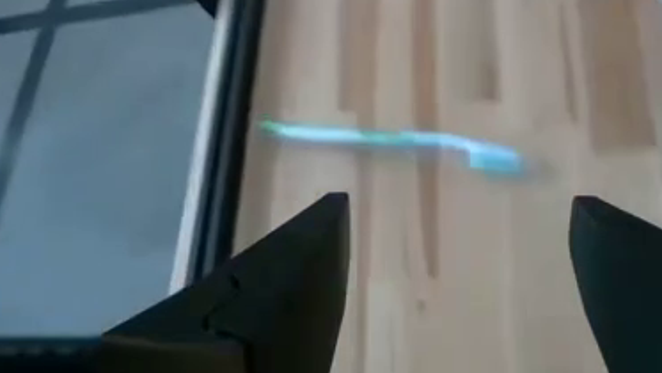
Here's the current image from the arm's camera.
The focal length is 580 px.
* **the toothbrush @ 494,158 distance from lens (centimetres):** 35.6
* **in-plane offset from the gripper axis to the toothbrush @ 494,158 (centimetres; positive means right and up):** [3.7, -8.3]
